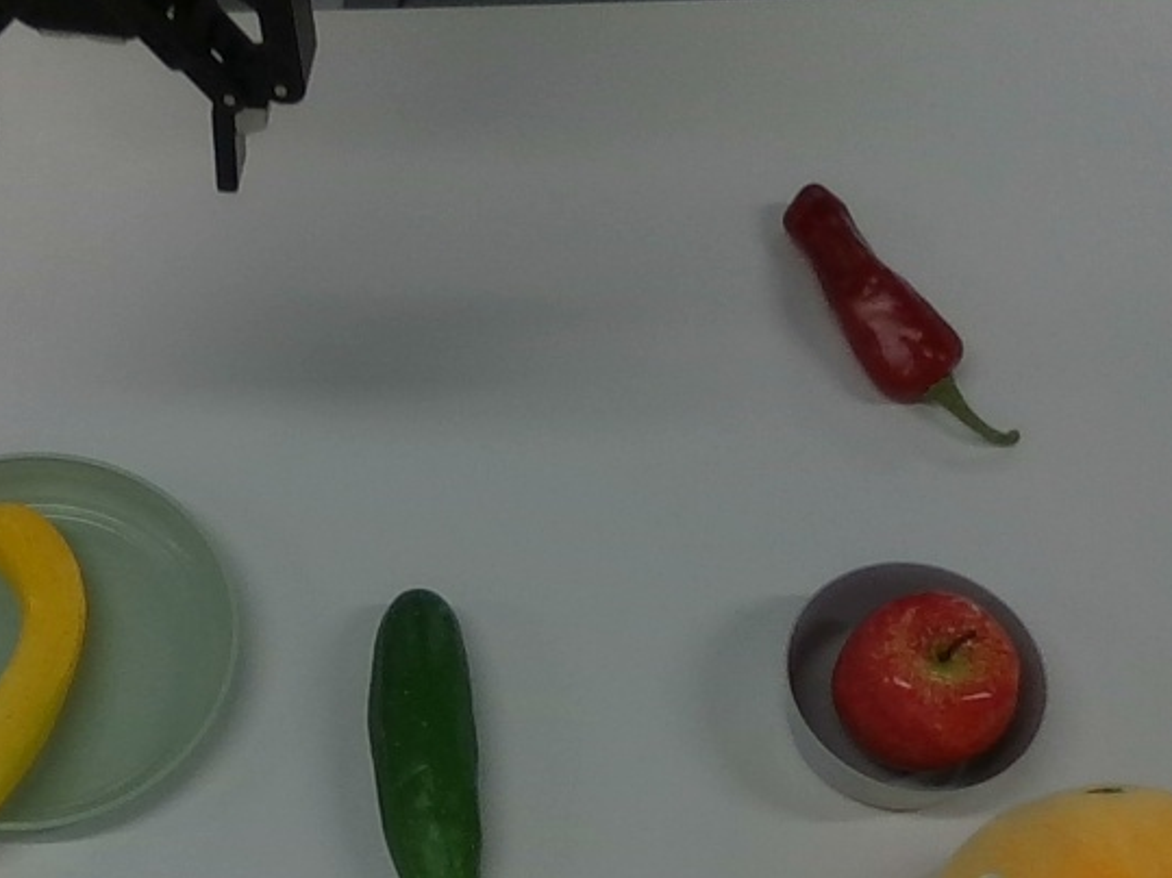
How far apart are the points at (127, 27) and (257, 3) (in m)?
0.047
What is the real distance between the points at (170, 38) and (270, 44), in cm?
3.3
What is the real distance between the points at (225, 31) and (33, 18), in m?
0.064
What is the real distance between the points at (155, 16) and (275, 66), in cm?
4.2
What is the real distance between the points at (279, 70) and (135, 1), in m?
0.052
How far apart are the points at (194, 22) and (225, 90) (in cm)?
2.4
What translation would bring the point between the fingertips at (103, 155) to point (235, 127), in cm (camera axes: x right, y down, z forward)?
5.0, -0.1, -2.9
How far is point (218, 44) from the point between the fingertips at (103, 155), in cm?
6.6
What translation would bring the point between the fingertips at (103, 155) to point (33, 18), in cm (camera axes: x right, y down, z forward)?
-1.5, -2.7, -6.1
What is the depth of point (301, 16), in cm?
64.7
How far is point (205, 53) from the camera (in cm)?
64.0
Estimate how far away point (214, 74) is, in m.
0.648
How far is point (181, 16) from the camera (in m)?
0.652
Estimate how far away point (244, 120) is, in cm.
67.0
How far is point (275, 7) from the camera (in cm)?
62.2
